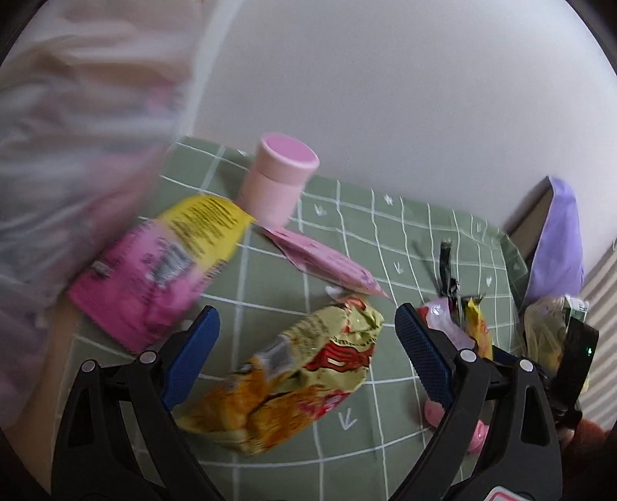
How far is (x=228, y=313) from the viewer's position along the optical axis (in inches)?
5.27

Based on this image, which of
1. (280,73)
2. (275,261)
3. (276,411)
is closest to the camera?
(276,411)

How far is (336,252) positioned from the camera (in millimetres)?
199

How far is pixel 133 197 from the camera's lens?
0.407ft

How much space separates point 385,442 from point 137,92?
0.250m

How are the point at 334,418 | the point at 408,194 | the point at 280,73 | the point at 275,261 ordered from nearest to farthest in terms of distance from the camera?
1. the point at 334,418
2. the point at 275,261
3. the point at 280,73
4. the point at 408,194

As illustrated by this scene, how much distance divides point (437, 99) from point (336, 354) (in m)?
0.309

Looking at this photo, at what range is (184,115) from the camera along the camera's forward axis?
0.204m

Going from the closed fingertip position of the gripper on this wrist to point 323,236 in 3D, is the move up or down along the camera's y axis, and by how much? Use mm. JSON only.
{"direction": "up", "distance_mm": 46}

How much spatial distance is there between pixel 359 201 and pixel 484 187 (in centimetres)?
25.1

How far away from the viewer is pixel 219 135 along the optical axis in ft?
0.850

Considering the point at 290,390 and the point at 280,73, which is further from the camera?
the point at 280,73

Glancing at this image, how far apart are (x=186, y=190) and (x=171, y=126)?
0.066 metres

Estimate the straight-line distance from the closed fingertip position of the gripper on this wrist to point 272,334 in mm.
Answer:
28

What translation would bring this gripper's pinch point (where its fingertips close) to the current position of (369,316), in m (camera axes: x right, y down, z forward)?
(0.041, 0.009, 0.016)

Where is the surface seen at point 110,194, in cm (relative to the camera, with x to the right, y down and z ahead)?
(-10.9, -3.1, 9.8)

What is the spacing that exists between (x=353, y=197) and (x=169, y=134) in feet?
0.718

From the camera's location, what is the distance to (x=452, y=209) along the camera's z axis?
0.322m

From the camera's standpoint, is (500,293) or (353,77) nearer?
(353,77)

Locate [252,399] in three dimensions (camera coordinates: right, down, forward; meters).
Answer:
(-0.025, 0.071, 0.095)

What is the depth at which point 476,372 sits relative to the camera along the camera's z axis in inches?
2.19

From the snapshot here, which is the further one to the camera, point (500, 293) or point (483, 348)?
point (500, 293)

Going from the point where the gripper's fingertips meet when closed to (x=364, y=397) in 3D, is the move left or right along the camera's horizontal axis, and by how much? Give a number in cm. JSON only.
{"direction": "right", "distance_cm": 3.9}

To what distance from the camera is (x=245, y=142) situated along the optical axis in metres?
0.269

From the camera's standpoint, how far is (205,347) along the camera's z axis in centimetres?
9.1

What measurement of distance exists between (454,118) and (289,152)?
245 millimetres

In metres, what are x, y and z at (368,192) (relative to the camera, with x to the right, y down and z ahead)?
(0.083, -0.073, 0.299)
